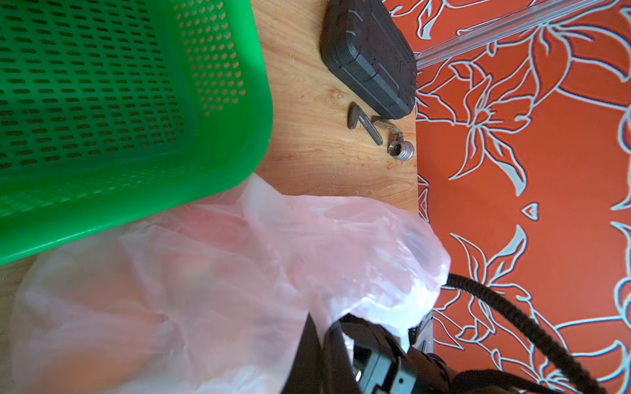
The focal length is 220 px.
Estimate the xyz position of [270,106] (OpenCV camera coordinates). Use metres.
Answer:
(-0.045, -0.070, 0.199)

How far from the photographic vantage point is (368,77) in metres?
0.39

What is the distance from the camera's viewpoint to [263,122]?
19.5 cm

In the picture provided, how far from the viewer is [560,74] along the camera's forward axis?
507 millimetres

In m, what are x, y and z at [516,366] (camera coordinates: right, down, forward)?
(0.547, 0.464, 0.616)

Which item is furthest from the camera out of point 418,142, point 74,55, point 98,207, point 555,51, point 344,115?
point 418,142

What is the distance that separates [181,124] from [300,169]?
16.8 cm

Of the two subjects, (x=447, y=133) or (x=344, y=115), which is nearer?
(x=344, y=115)

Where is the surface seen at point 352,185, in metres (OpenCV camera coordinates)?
(0.065, -0.009, 0.446)

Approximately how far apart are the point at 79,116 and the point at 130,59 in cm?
6.3

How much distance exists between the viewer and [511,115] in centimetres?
57.4

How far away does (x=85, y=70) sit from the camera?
181mm

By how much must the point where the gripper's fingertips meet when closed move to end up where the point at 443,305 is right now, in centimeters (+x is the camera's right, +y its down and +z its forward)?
(41.3, 31.2, 64.5)

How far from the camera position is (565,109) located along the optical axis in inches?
19.94

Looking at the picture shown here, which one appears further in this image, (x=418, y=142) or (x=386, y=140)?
(x=418, y=142)

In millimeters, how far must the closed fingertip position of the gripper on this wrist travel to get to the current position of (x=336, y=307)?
9

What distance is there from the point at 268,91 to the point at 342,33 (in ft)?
0.71

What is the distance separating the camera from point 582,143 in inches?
19.40

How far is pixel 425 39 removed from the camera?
613 millimetres

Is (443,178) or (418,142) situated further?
(418,142)

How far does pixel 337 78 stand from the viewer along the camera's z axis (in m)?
0.41

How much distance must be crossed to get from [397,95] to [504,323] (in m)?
0.68

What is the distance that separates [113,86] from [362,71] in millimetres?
326

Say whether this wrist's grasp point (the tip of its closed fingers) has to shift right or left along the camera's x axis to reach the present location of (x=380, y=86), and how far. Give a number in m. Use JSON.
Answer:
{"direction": "right", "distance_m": 0.111}

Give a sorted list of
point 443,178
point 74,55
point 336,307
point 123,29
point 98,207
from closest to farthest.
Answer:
point 336,307, point 98,207, point 74,55, point 123,29, point 443,178

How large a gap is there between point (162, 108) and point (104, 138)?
0.175ft

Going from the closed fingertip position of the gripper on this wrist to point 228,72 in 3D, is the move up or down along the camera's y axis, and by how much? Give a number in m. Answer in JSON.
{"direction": "up", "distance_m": 0.149}
